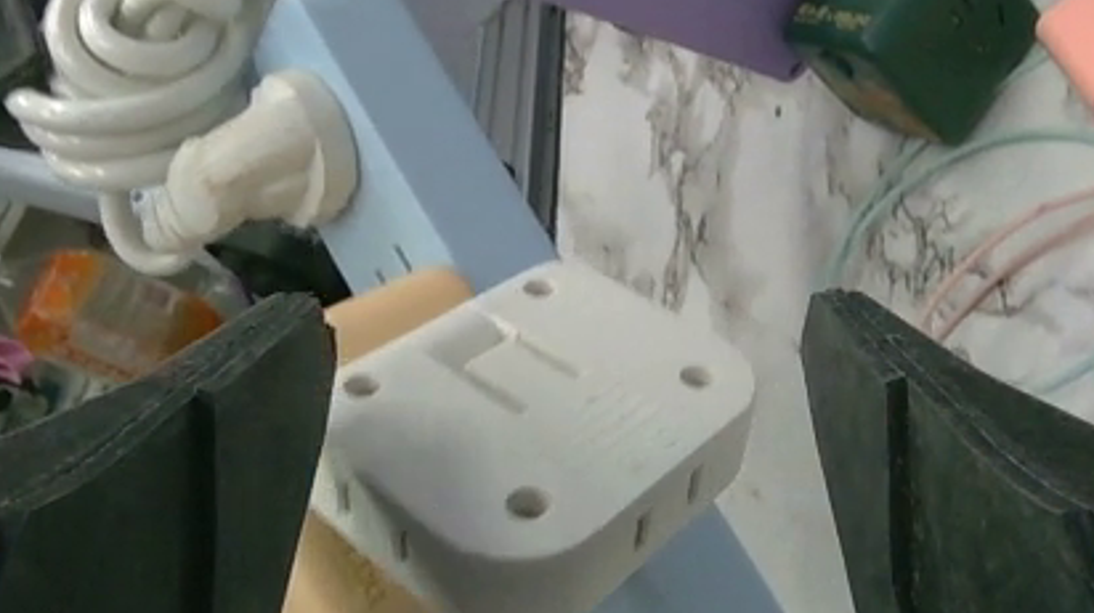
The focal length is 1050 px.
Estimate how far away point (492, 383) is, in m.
0.163
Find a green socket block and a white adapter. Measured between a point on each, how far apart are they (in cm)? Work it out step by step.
Green socket block: pixel (912, 25), depth: about 33.5 cm
White adapter: pixel (516, 449), depth: about 15.0 cm
Difference in the image plane: about 14.1 cm
Depth difference = 33.5 - 15.0 = 18.5 cm
Total distance = sqrt(difference in the image plane^2 + depth difference^2) = sqrt(14.1^2 + 18.5^2) = 23.3 cm
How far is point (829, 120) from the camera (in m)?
0.430
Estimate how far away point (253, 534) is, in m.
0.114
